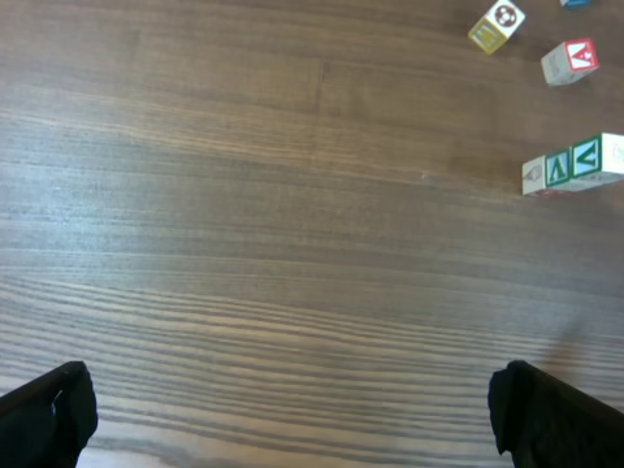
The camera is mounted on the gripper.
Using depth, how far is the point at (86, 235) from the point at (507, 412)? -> 33.3 cm.
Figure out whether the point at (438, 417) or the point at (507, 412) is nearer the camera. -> The point at (507, 412).
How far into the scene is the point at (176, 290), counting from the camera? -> 34.2 cm.
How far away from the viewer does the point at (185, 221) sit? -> 35.0 cm.
